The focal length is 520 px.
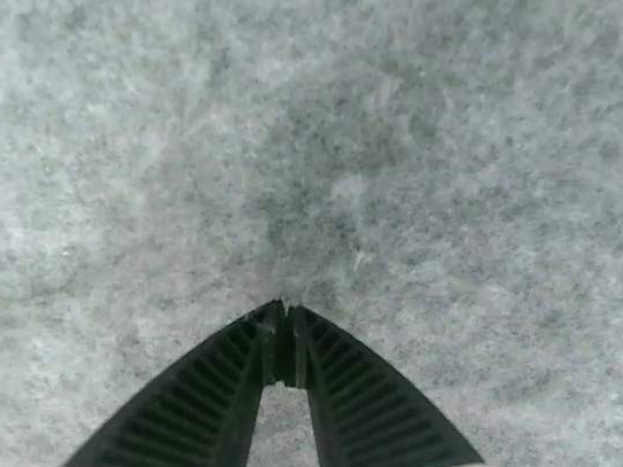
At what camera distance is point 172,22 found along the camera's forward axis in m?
0.119

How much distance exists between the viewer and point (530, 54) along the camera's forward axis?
12.4cm

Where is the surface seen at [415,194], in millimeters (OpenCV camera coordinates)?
(26, -10, 131)

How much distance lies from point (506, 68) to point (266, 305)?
0.081 metres

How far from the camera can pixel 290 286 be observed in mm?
137

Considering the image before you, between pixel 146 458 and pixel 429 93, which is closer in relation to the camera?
pixel 146 458

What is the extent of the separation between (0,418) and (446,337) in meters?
0.126

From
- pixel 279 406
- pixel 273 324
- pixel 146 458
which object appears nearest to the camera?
pixel 146 458

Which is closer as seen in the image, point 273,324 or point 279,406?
point 273,324

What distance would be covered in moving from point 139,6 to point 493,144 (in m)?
0.089

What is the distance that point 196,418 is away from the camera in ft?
0.307

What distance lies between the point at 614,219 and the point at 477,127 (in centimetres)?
4.3

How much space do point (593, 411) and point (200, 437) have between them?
11.4cm

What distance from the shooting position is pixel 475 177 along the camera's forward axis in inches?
5.13

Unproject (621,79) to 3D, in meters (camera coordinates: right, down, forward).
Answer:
(0.074, -0.037, 0.126)

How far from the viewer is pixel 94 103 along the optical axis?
12.4cm

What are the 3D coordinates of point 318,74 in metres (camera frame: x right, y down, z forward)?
(0.002, -0.038, 0.123)

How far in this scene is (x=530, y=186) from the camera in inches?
5.16

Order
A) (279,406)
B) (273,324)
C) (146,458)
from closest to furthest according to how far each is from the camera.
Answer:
(146,458) < (273,324) < (279,406)

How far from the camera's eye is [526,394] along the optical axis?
0.145 metres

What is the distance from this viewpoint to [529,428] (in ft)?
0.484

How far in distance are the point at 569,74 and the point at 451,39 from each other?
0.030m

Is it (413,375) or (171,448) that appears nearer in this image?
(171,448)
